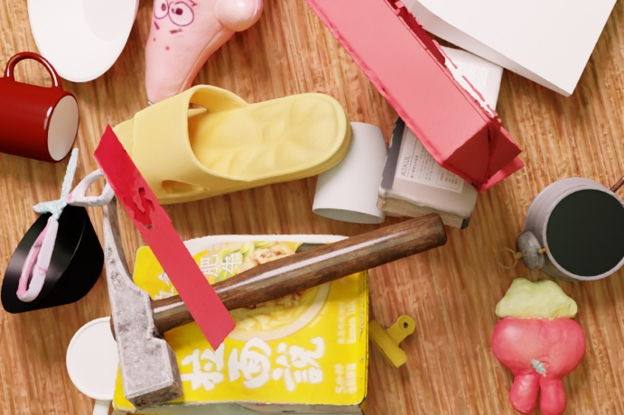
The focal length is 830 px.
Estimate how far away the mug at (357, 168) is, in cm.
82.3
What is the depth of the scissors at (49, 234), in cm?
78.4
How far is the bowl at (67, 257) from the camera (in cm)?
81.1
